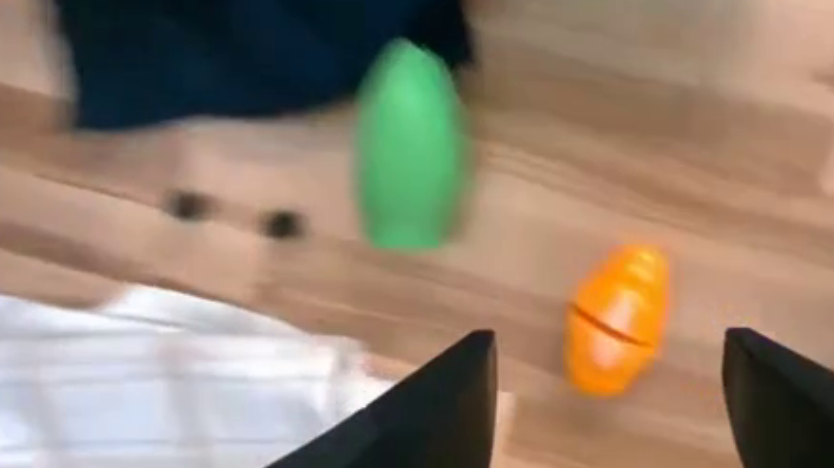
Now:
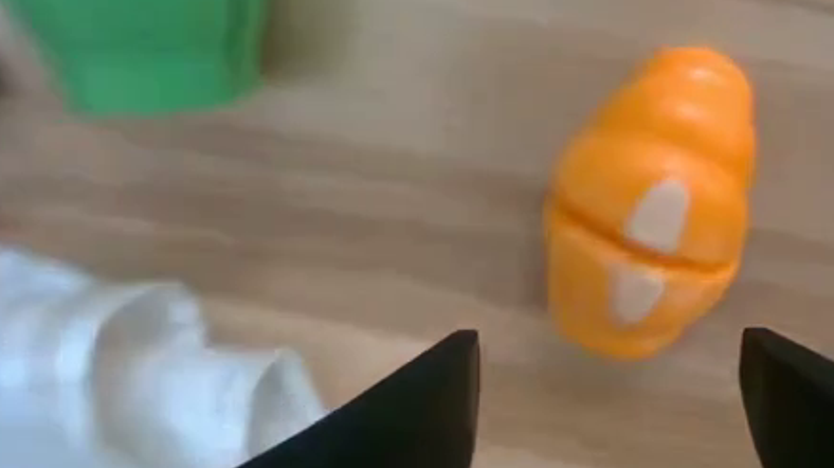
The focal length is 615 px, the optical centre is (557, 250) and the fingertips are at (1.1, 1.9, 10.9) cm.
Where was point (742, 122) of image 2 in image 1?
[661, 278]
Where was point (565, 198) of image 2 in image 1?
[576, 303]
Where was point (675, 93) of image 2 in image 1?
[625, 262]
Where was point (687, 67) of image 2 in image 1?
[631, 252]
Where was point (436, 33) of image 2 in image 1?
[521, 227]
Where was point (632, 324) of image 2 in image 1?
[605, 370]
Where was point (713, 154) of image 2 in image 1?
[648, 290]
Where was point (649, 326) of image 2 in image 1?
[613, 373]
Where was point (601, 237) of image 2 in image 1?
[594, 324]
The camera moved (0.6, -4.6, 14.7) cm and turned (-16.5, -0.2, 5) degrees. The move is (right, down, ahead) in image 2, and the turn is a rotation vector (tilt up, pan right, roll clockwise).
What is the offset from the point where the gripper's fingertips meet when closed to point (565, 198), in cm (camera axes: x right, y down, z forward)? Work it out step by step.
Same point in image 1: (576, 303)
Lens distortion: small
With the camera's turn undone = (576, 303) rotated by (16.5, 0.2, -5) degrees = (575, 122)
Disparity in y = 122 − 198 = -76 px
Pixels from centre = 122 − 250 = -128 px
Depth = (focal length × move down − pixels from centre × move ahead) ÷ disparity = (615 × (-4.6) − (-128) × 14.7) ÷ (-76) = (-2829 − (-1881.6)) ÷ (-76) = -947.4 ÷ (-76) = 12.5 cm
Right of the camera = (x − centre x) × depth ÷ focal length = (565 − 557) × 12.5 ÷ 615 = 0.2 cm
Down from the camera = (y − centre y) × depth ÷ focal length = (198 − 250) × 12.5 ÷ 615 = -1.1 cm
From the fingertips = (right, down, depth) − fingertips = (0.2, -1.1, 12.5) − (1.1, 1.9, 10.9) = (-0.9, -3.0, 1.6) cm
Between the fingers? no
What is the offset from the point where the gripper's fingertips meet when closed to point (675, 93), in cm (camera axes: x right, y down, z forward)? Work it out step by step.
Same point in image 1: (625, 262)
Lens distortion: small
With the camera's turn undone = (625, 262) rotated by (16.5, 0.2, -5) degrees = (623, 75)
Disparity in x = 623 − 675 = -52 px
Pixels from centre = 623 − 557 = 66 px
Depth = (focal length × move right − pixels from centre × move ahead) ÷ disparity = (615 × 0.6 − 66 × 14.7) ÷ (-52) = (369 − 970.2) ÷ (-52) = -601.2 ÷ (-52) = 11.6 cm
Right of the camera = (x − centre x) × depth ÷ focal length = (675 − 557) × 11.6 ÷ 615 = 2.2 cm
Down from the camera = (y − centre y) × depth ÷ focal length = (93 − 250) × 11.6 ÷ 615 = -3.0 cm
From the fingertips = (right, down, depth) − fingertips = (2.2, -3.0, 11.6) − (1.1, 1.9, 10.9) = (1.1, -4.9, 0.7) cm
Between the fingers? no
